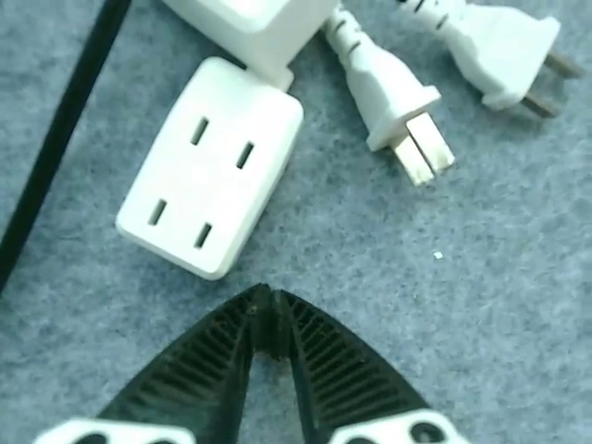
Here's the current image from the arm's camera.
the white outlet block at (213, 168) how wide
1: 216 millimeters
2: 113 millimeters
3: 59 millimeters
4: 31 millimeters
4
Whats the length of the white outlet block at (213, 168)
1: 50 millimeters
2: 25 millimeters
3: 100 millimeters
1
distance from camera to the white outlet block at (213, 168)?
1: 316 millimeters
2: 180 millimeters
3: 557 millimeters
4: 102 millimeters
4
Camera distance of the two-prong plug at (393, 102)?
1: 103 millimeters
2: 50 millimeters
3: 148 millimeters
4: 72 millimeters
1
